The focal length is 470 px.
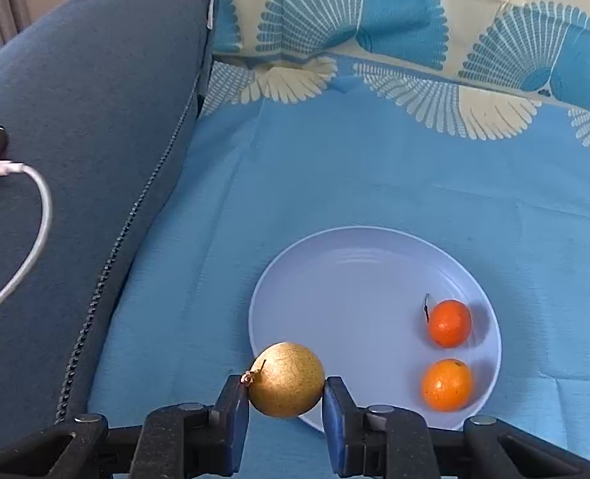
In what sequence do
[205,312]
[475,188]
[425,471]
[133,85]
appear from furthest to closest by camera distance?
1. [475,188]
2. [133,85]
3. [205,312]
4. [425,471]

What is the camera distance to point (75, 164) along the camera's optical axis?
0.311 m

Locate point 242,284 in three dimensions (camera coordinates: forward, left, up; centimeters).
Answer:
(38.7, 4.4, -3.7)

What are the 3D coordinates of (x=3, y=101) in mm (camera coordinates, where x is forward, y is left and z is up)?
(296, 221, 110)

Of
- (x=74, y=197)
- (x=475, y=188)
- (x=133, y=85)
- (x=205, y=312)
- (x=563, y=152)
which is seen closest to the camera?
(x=74, y=197)

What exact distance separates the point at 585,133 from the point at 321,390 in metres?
0.637

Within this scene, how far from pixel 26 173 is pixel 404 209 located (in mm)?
349

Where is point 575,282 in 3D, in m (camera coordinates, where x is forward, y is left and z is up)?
(0.414, -0.286, -0.039)

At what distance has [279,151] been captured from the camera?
0.508 metres

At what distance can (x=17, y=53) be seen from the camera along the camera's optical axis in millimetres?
350

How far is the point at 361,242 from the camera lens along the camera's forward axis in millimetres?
409

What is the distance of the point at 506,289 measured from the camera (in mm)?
407

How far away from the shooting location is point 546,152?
1.810 ft

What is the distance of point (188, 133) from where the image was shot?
0.528 m

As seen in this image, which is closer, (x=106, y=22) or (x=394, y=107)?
(x=106, y=22)

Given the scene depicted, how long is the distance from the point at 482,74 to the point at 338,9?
225mm

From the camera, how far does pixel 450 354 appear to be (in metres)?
0.347

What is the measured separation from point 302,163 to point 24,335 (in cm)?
33.7

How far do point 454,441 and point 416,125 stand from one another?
519mm

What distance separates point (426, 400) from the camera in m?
0.315

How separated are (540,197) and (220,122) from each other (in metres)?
0.391

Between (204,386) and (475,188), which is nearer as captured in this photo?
(204,386)

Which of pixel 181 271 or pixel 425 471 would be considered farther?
pixel 181 271
